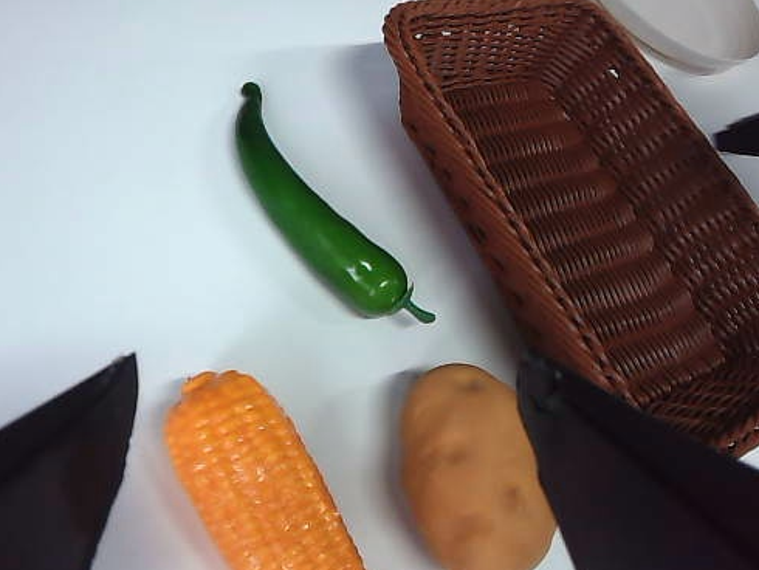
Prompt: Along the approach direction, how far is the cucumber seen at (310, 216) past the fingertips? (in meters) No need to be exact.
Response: The cucumber seen at (310, 216): 0.23 meters.

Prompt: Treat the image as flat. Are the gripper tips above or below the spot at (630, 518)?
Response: In the image, the gripper tips are above the spot at (630, 518).

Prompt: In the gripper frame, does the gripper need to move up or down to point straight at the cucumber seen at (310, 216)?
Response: Go down.

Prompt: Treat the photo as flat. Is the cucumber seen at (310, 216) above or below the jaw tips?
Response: The cucumber seen at (310, 216) appears above the jaw tips in the photo.

